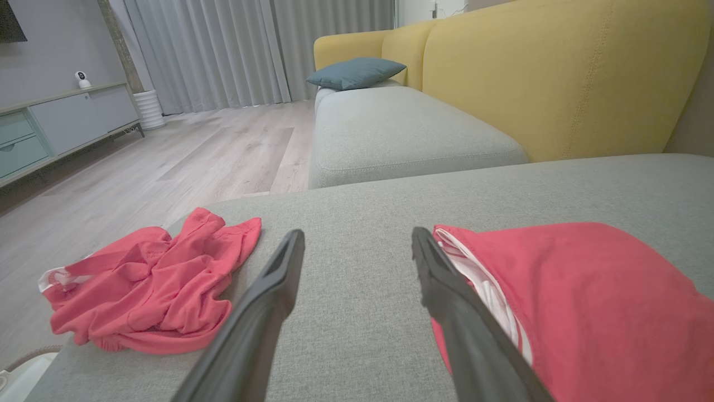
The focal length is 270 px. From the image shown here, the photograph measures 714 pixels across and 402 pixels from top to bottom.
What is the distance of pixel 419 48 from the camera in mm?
1532

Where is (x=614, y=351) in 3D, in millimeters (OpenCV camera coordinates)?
(173, 93, 174)

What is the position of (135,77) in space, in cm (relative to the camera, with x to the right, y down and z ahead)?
(-225.5, -137.6, 266.4)

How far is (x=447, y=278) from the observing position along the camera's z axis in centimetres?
7.8

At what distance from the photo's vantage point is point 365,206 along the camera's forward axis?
0.406 meters

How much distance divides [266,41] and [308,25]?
524mm

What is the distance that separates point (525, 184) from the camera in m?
0.417

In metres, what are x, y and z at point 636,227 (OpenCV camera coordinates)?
(0.325, 0.017, 0.303)

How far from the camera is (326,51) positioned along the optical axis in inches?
101.72

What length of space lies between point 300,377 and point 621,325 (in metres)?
0.237

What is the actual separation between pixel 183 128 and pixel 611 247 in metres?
3.332

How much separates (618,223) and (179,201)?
61.51 inches

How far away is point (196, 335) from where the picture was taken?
222 mm

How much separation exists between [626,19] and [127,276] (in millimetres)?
906

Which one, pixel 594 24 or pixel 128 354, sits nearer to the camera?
pixel 128 354

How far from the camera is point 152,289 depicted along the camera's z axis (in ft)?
0.839

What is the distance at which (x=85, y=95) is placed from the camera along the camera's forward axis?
6.329ft

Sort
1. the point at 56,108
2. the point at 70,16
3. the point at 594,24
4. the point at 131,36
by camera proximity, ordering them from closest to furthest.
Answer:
1. the point at 594,24
2. the point at 56,108
3. the point at 70,16
4. the point at 131,36

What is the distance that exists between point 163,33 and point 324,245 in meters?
4.104

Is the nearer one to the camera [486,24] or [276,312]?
[276,312]

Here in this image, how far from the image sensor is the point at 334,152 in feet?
2.329

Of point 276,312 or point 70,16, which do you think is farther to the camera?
point 70,16

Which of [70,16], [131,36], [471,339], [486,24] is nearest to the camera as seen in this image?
[471,339]
